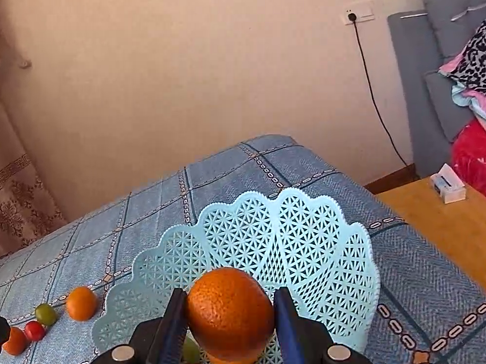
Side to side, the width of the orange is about 0.032 m.
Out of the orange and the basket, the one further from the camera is the basket.
